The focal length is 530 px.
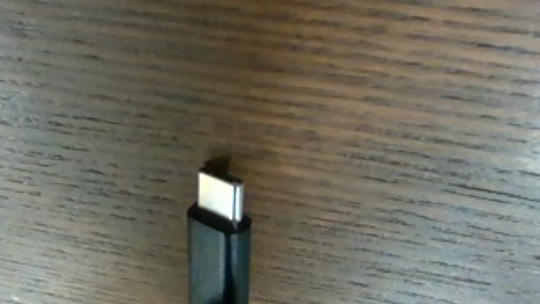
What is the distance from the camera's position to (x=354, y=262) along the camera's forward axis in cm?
9.0

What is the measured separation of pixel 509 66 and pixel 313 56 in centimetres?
2.4

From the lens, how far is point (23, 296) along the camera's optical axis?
0.109 meters

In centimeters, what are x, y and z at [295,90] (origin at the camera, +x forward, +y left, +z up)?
(7.2, -0.3, 0.8)

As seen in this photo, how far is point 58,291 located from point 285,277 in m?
0.048

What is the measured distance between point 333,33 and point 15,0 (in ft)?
0.140

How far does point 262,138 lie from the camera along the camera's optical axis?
7.7cm

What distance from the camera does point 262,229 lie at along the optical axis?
3.46 inches

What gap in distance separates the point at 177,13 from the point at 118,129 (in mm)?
22

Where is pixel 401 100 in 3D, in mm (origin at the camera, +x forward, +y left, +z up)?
(71, -17, 7)

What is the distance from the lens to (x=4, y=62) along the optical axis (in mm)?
75

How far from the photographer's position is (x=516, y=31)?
0.064 m

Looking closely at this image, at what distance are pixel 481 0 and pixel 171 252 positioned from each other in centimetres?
6.3

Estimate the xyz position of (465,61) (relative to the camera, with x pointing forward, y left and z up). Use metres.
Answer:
(0.067, -0.024, 0.011)

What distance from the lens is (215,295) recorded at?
89mm

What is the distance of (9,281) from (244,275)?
0.177ft

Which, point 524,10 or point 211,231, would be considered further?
point 211,231

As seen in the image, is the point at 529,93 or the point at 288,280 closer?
the point at 529,93

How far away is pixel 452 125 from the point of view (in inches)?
2.86

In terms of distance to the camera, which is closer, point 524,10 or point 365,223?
point 524,10

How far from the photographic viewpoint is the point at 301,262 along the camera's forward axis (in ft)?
0.300
